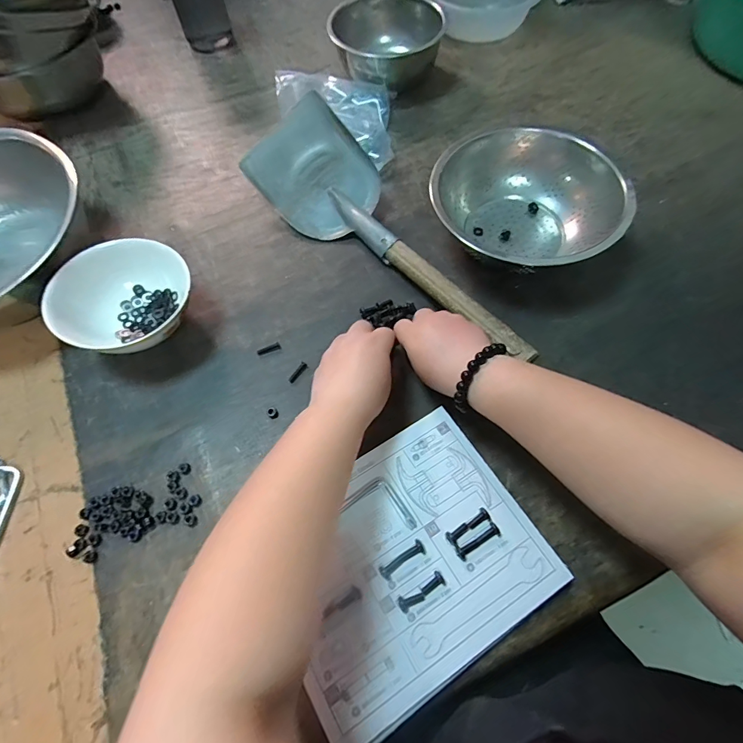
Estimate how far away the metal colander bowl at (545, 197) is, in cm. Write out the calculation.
Edge pixels: (429, 197), (636, 197)
Actual span ≈ 23.4 cm
Span in pixels = 636 - 429 = 207 px
Focal length ≈ 400 px
Depth = focal length * actual span / span in pixels = 400 * 23.4 / 207 = 45.2 cm
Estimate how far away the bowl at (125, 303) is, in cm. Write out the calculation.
Edge pixels: (41, 298), (188, 298)
Actual span ≈ 15.3 cm
Span in pixels = 188 - 41 = 147 px
Depth = focal length * actual span / span in pixels = 400 * 15.3 / 147 = 41.6 cm
